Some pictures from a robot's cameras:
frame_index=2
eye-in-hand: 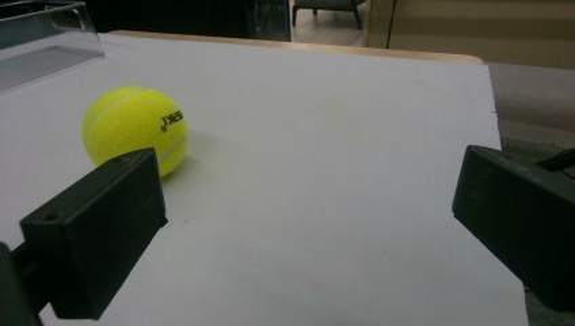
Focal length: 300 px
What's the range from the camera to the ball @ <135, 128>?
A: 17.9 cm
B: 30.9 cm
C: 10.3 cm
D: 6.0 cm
A
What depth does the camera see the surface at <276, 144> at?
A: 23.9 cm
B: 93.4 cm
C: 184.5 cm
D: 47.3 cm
A
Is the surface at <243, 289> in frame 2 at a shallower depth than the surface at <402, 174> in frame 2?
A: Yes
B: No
A
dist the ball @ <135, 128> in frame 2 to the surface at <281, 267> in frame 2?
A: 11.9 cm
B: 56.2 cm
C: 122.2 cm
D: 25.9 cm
A
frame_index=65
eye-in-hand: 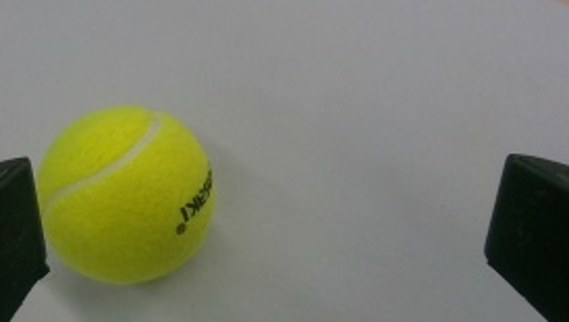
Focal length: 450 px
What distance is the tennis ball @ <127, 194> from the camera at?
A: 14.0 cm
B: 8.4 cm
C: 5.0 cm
A
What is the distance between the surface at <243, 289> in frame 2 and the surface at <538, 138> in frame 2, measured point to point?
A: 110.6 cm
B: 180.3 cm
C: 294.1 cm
B
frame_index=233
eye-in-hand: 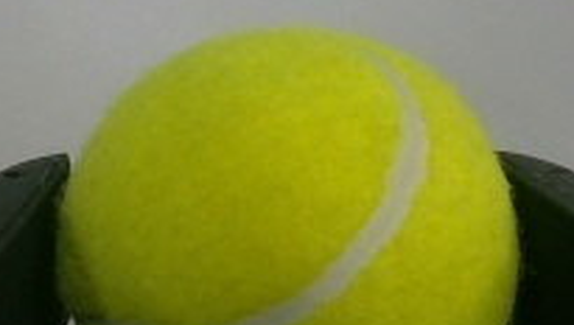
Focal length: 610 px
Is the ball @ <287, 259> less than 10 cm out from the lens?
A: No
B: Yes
B
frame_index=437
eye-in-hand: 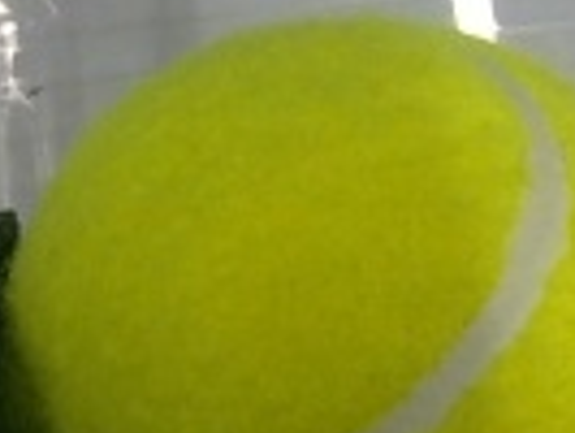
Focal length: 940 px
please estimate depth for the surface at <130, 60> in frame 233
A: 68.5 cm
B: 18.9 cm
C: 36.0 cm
B
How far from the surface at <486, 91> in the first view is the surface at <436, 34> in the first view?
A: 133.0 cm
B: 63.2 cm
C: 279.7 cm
A
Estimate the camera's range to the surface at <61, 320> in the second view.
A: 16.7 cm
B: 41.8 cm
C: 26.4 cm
A
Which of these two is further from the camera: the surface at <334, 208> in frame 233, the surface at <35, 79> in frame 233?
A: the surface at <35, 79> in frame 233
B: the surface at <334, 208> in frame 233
A
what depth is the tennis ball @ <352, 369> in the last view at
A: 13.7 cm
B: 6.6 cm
B
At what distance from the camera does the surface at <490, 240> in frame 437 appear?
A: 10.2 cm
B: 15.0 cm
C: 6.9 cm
C
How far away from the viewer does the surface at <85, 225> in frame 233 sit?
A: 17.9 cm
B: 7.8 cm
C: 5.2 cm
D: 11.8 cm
B
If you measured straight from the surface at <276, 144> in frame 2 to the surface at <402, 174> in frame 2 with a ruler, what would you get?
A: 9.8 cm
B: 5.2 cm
A
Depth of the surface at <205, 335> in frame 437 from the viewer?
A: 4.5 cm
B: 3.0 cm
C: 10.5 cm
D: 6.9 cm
D
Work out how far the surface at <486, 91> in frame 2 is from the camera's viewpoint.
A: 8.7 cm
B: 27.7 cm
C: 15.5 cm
B
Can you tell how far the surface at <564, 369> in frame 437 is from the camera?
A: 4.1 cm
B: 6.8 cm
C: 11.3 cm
B
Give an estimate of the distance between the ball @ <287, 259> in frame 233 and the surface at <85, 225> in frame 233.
2.9 cm
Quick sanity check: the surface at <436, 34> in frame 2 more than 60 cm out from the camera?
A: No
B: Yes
B
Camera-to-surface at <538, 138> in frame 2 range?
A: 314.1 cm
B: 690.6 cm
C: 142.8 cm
C
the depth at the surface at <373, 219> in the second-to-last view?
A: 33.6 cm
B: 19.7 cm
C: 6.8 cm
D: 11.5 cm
C
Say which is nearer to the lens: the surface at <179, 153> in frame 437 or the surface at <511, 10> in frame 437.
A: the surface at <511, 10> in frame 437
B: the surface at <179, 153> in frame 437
B
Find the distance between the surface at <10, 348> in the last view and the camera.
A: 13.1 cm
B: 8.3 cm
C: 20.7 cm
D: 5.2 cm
B
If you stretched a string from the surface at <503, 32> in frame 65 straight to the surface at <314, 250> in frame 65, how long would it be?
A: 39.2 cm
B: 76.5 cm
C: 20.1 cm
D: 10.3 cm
C
